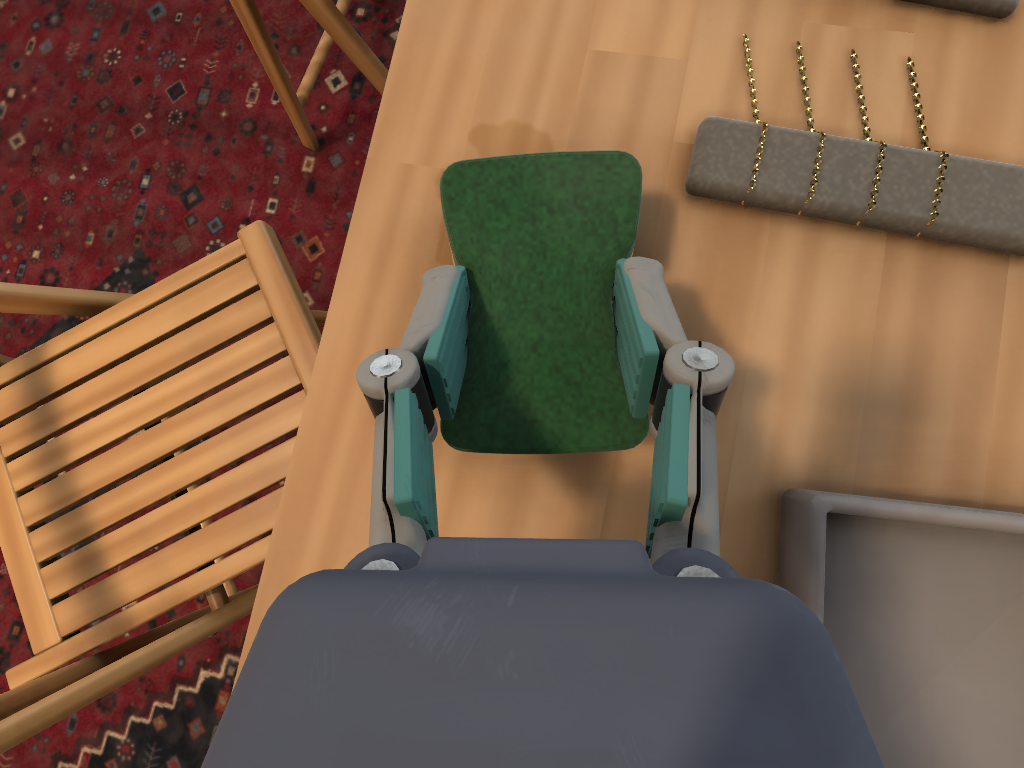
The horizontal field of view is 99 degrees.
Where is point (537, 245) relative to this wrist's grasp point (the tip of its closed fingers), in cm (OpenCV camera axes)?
(-0.1, -2.4, 0.3)

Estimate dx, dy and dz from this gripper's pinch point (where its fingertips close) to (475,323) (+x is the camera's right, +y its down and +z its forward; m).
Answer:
(-0.020, 0.001, 0.003)

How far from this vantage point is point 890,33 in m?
0.168

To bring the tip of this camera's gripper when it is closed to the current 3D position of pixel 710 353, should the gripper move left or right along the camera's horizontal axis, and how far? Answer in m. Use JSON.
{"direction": "right", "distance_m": 0.036}

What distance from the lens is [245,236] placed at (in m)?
0.506

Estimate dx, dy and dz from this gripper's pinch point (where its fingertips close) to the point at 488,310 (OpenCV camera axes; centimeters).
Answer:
(-1.6, -0.3, 0.3)

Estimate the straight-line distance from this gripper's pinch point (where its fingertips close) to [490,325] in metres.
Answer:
0.016

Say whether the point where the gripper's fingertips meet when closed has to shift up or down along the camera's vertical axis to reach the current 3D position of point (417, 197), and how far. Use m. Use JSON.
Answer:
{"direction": "up", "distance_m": 0.056}

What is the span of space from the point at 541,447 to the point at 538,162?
0.090 metres

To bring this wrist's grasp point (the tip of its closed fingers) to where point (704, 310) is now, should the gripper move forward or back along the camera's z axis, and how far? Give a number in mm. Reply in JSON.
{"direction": "forward", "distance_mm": 28}

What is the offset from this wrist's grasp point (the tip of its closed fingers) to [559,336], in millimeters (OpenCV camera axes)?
(6, 5, 0)

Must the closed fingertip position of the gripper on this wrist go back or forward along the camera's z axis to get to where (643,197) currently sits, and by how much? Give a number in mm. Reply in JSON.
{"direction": "forward", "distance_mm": 35}

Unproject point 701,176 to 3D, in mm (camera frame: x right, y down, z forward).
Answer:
(69, -75, 159)

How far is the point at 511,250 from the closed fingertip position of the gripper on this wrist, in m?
0.024

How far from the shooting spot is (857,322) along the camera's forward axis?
15.7 centimetres

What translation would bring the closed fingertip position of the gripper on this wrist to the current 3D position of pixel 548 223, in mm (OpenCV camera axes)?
(3, -31, 4)

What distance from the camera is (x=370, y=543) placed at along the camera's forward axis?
0.083 metres

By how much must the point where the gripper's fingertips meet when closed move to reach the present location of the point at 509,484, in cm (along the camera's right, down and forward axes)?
(-1.0, 5.7, 2.8)

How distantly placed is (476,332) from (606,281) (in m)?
0.043

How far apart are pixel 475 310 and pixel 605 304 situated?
4.0 centimetres
